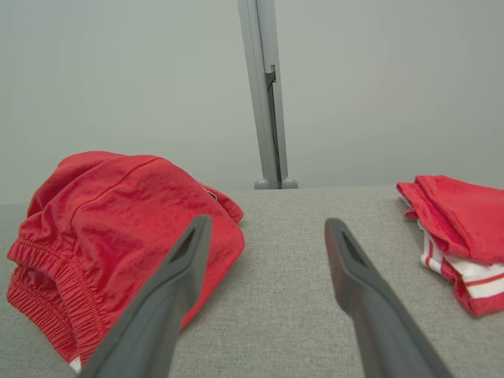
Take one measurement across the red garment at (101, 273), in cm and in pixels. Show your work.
Real size ≈ 16.5 cm
Opposite edges: (51, 343), (178, 167)
Apparent size = √((178 - 51)² + (343 - 167)²) = 217 px
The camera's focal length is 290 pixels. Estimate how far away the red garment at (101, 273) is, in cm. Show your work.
Depth = focal length × real size / apparent size = 290 × 16.5 / 217 = 22.1 cm
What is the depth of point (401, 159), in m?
0.646
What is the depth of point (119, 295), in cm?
19.7
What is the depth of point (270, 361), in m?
0.196
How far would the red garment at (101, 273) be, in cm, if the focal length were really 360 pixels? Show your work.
Depth = focal length × real size / apparent size = 360 × 16.5 / 217 = 27.4 cm
